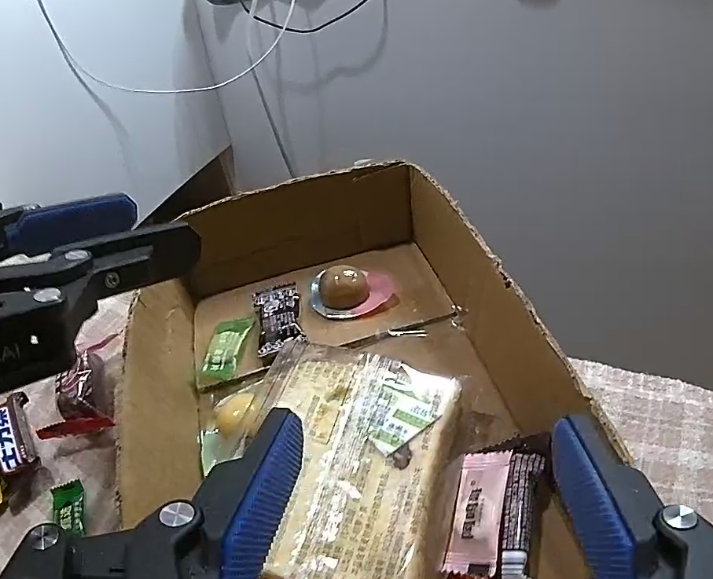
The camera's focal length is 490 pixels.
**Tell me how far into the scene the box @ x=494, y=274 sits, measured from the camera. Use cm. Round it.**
21cm.

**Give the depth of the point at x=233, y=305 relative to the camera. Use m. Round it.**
0.30m.

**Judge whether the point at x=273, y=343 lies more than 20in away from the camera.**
Nope.

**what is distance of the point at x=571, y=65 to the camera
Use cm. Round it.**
45cm.

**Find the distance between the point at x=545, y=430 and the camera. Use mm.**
184mm.

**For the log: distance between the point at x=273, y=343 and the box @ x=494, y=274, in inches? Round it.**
5in.

